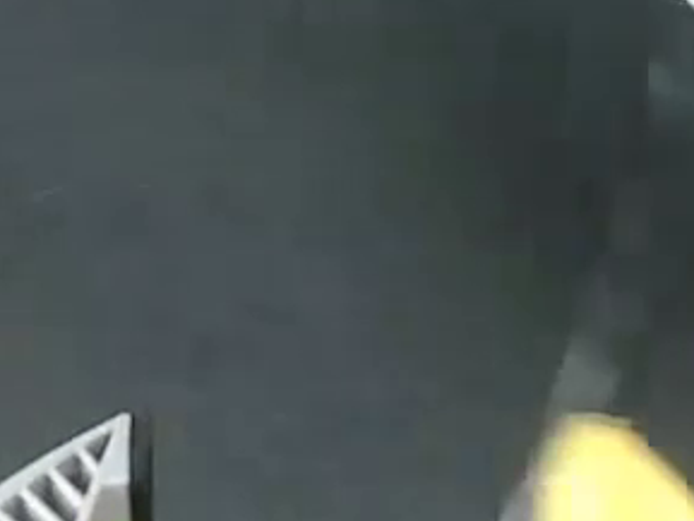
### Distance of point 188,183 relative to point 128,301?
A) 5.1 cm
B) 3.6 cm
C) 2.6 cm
C)

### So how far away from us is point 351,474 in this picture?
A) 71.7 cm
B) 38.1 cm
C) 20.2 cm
C)

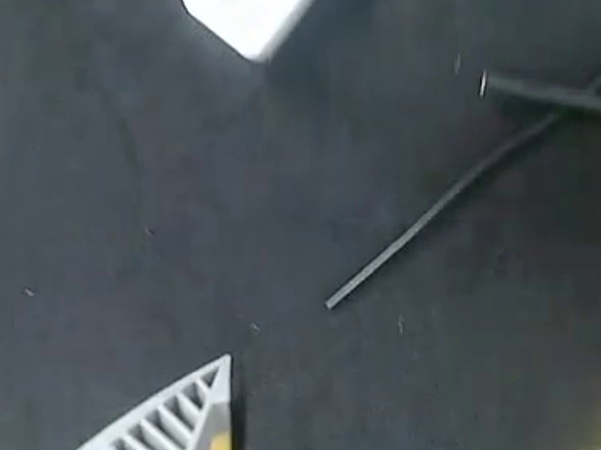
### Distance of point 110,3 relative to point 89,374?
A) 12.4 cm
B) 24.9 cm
A)

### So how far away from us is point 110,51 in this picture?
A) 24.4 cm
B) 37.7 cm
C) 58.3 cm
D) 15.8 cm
A)

